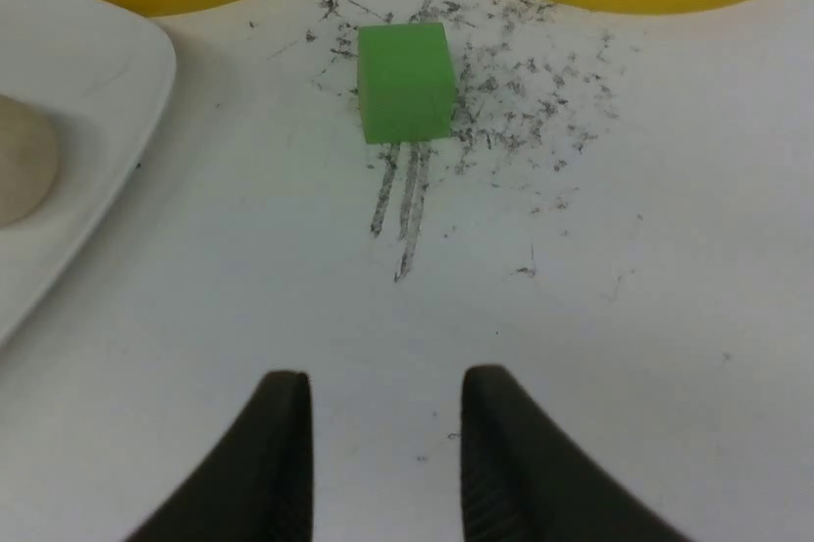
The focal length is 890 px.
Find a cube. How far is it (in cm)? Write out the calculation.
Location: (405, 74)
Endpoints: (402, 24), (410, 141)
Span in pixels = √((410 − 402)² + (141 − 24)²) = 117 px
True span ≈ 4.7 cm
Depth = focal length × true span ÷ span in pixels = 890 × 4.7 ÷ 117 = 35.8 cm
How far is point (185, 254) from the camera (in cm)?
33.3
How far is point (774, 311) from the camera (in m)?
0.321
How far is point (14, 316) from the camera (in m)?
0.298
